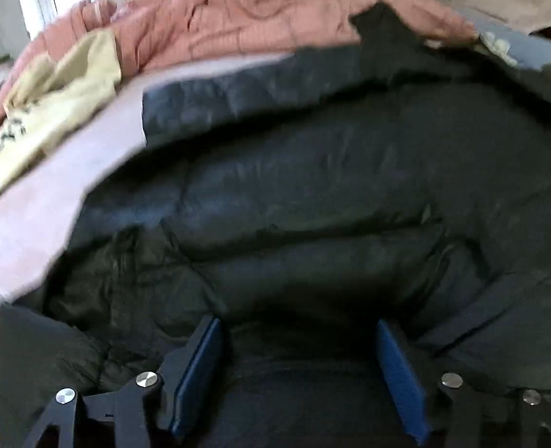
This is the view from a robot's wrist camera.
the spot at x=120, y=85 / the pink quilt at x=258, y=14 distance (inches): 15.2
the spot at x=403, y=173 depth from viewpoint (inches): 7.3
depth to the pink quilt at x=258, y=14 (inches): 24.6
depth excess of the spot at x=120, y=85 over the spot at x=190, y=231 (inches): 17.2
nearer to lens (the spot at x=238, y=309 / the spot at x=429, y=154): spot at x=238, y=309
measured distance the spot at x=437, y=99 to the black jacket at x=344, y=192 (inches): 7.2
